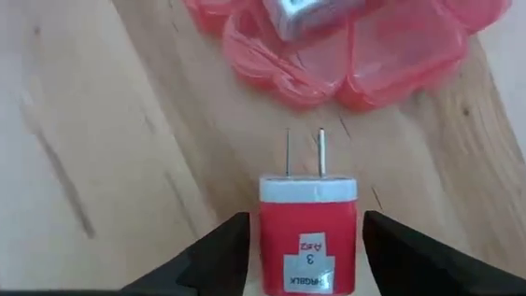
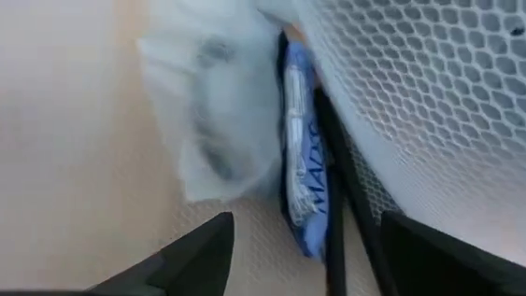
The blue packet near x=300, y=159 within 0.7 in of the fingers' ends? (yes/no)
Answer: No.
